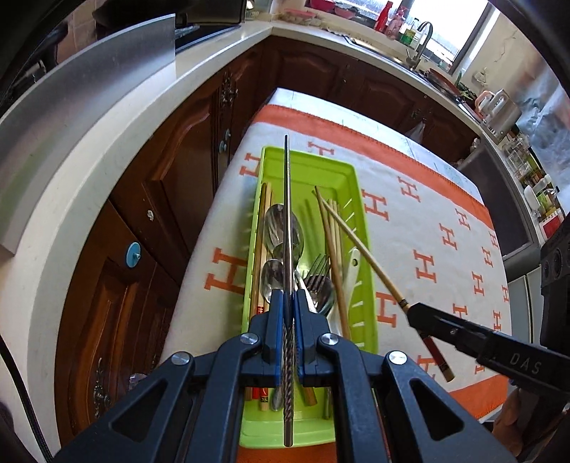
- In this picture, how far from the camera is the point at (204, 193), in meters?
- 0.553 m.
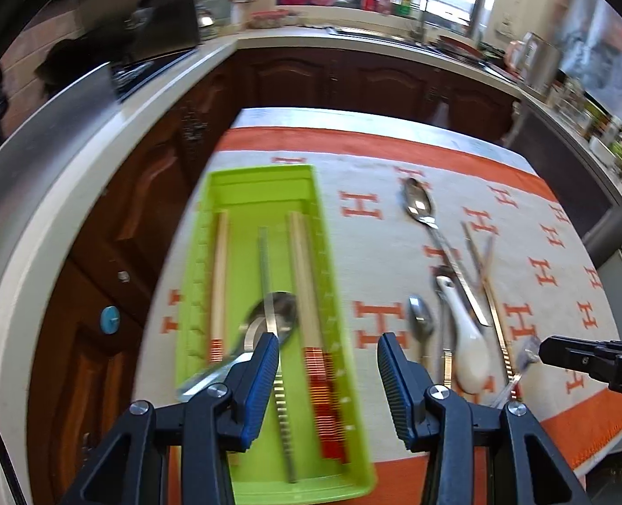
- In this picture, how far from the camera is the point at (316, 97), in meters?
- 0.838 m.
